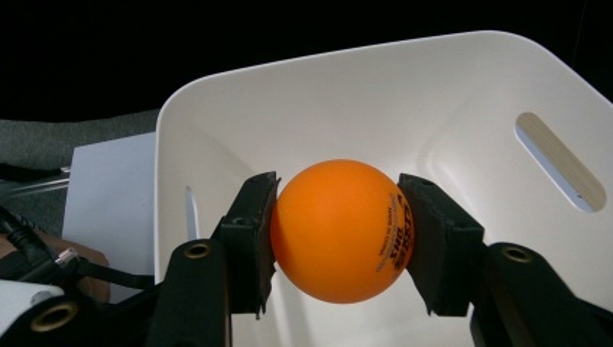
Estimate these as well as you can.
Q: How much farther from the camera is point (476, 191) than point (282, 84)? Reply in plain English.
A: Behind point (282, 84), at a greater camera distance, sits point (476, 191), by 7.6 centimeters.
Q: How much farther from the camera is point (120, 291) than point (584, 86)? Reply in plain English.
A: Behind point (584, 86), at a greater camera distance, sits point (120, 291), by 7.5 centimeters.
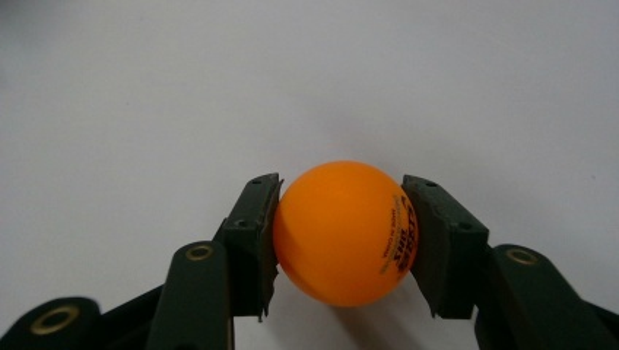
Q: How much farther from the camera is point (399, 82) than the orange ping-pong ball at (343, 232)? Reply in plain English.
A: Behind the orange ping-pong ball at (343, 232), at a greater camera distance, sits point (399, 82), by 9.6 centimeters.
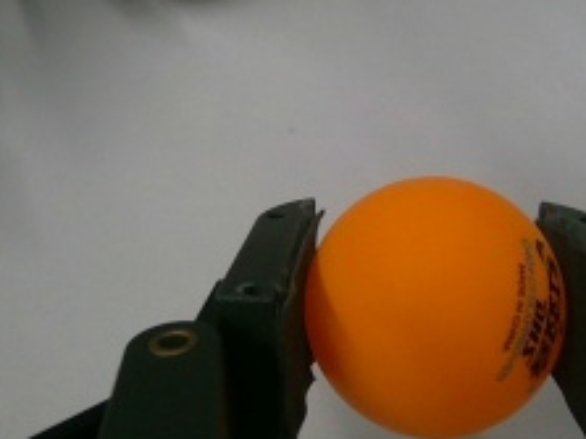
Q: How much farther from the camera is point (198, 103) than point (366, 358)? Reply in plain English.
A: Behind point (366, 358), at a greater camera distance, sits point (198, 103), by 12.9 centimeters.
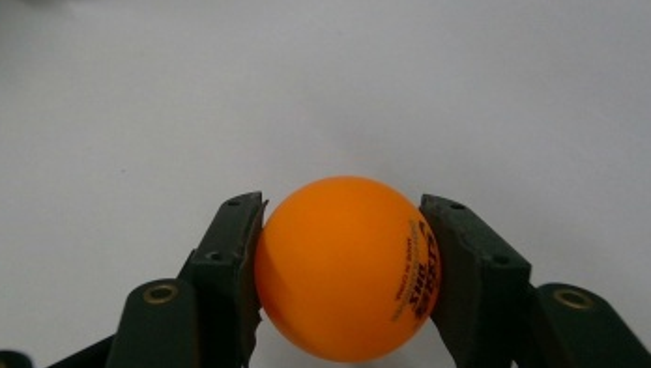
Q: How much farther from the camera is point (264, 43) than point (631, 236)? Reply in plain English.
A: Behind point (631, 236), at a greater camera distance, sits point (264, 43), by 6.0 centimeters.
